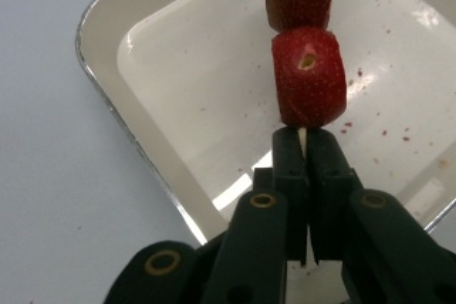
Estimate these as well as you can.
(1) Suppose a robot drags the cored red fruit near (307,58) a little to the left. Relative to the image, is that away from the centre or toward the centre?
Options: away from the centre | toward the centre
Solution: toward the centre
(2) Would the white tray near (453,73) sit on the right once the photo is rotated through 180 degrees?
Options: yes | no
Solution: no
